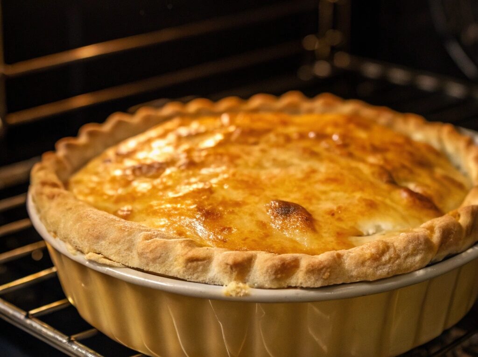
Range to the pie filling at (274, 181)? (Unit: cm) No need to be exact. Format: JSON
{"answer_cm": 50}

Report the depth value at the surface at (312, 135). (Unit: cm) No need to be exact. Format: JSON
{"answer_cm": 55}

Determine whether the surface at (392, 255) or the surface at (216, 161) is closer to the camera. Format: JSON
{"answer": "surface at (392, 255)"}

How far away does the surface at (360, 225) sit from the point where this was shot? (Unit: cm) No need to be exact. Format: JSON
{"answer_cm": 46}

